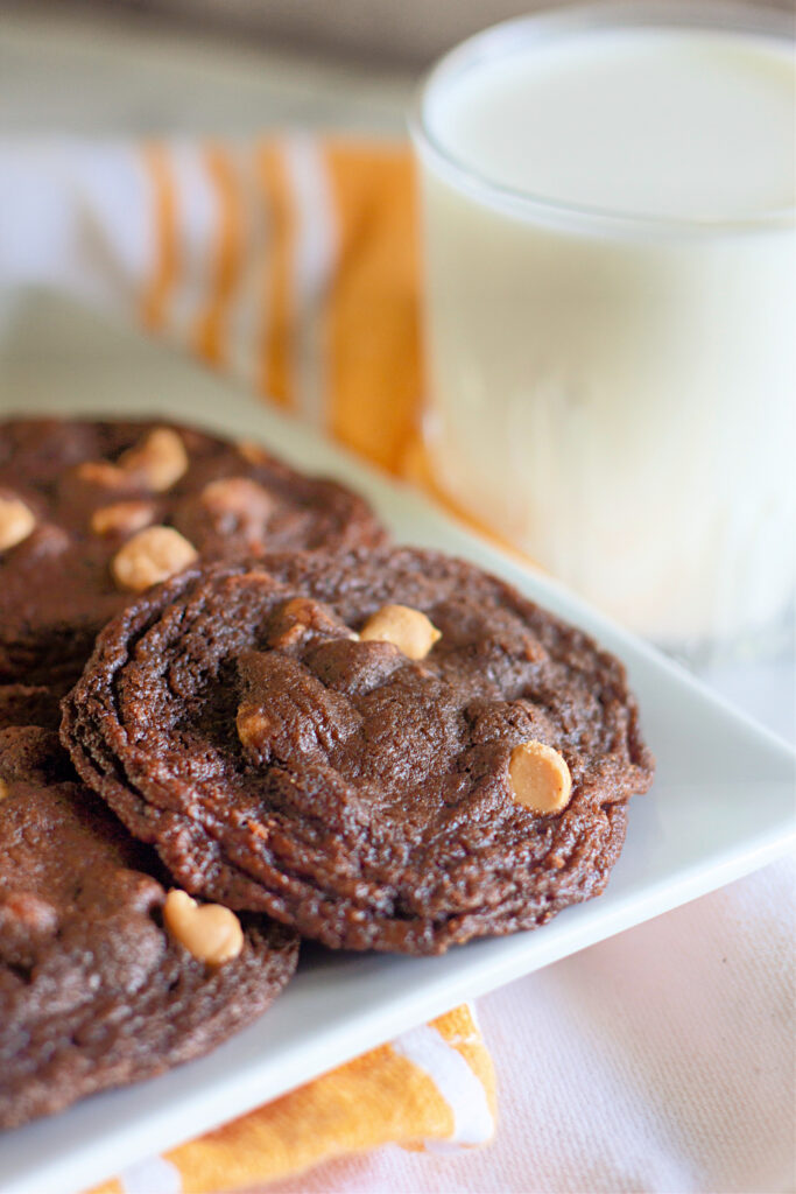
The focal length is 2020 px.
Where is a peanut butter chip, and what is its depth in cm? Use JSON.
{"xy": [152, 557], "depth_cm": 28.2}
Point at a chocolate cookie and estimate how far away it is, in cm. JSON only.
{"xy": [363, 745], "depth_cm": 24.9}
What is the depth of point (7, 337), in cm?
38.5
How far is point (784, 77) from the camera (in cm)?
32.2
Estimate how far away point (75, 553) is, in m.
0.289
